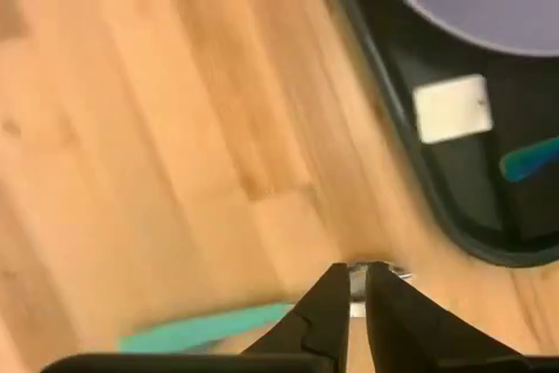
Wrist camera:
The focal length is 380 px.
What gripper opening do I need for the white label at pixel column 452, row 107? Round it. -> around 5 centimetres
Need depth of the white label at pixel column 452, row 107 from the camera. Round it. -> around 24 centimetres
